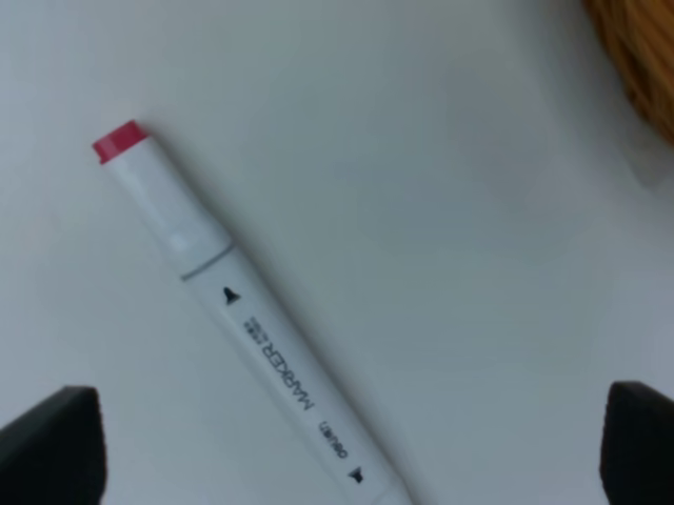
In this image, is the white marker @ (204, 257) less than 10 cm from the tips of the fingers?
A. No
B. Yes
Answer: B. Yes
